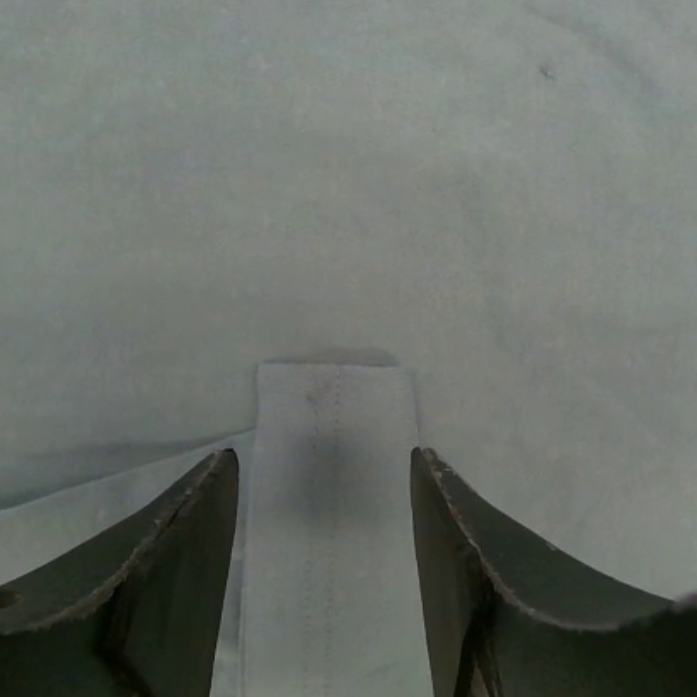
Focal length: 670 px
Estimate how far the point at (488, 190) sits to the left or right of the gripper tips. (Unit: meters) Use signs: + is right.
0.047
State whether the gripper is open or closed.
It is open.
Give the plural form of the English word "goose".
The plural of "goose" is "geese".
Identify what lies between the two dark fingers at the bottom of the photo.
It is a greyish strip of fabric with stitching running down its middle.
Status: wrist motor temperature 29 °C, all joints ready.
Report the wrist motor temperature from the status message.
The wrist motor temperature is 29 °C.
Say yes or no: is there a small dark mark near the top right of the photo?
Yes, there is a small dark mark near the top right.
